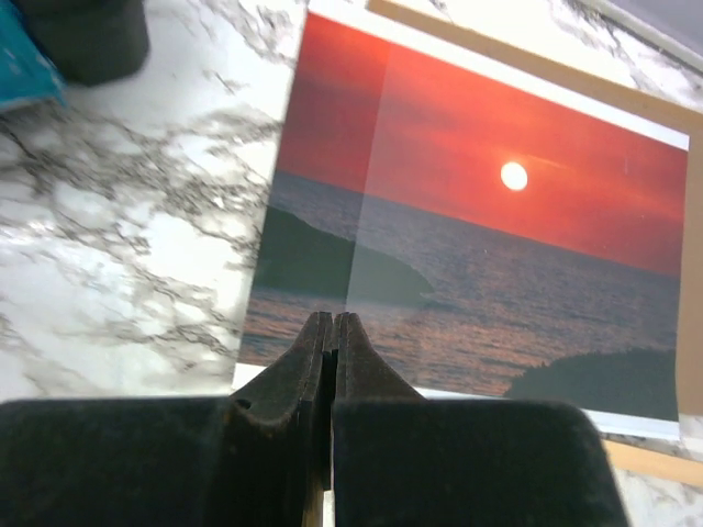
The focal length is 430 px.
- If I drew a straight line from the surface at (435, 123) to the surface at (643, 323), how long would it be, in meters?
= 0.266
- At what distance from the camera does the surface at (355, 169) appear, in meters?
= 0.328
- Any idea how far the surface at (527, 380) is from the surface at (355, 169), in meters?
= 0.220
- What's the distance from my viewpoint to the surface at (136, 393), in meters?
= 0.274
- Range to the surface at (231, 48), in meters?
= 0.312
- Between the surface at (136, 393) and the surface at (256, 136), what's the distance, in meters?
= 0.192
